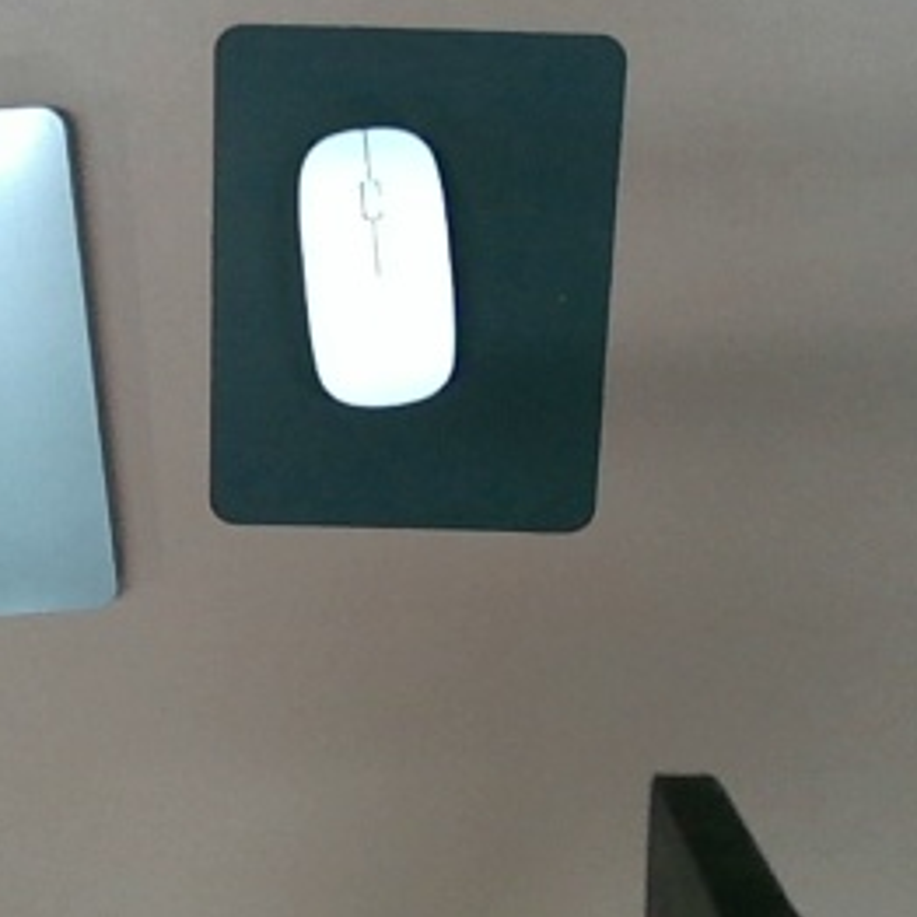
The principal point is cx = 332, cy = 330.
<question>Give the position of the white mouse in the camera frame (x right, y down, z forward), in centimeters.</question>
<answer>(1.5, -5.0, 52.9)</answer>
